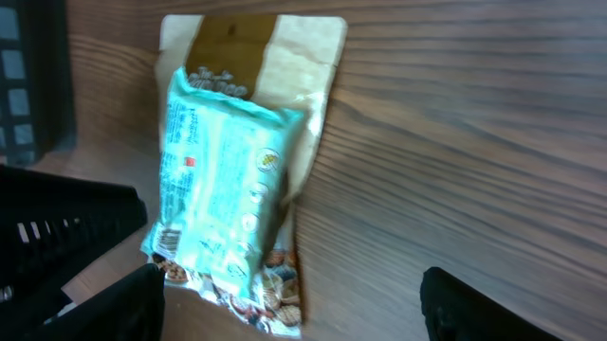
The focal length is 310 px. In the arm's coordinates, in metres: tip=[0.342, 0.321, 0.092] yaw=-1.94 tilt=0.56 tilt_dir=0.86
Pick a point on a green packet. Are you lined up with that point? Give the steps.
Green packet: pixel (230, 137)
Spot straight below the gripper: (388, 193)
Offset right in the image ≈ -0.071 m
Offset up in the image ≈ 0.034 m
Image right, in the arm's axes = (cos(yaw), sin(yaw)) = (cos(-1.94), sin(-1.94)) = (-0.361, -0.933)
Image up, in the arm's axes = (-sin(yaw), cos(yaw)) = (0.933, -0.361)
Move = offset right × image right + offset up × image up = -0.071 × (-0.361, -0.933) + 0.034 × (0.933, -0.361) = (0.057, 0.054) m
Target = tip + move = (0.342, 0.321) + (0.057, 0.054) = (0.399, 0.375) m
Distance to move = √(0.057² + 0.054²) = 0.079 m
Lined up (within 0.02 m)? 0.079 ≥ 0.02, so no
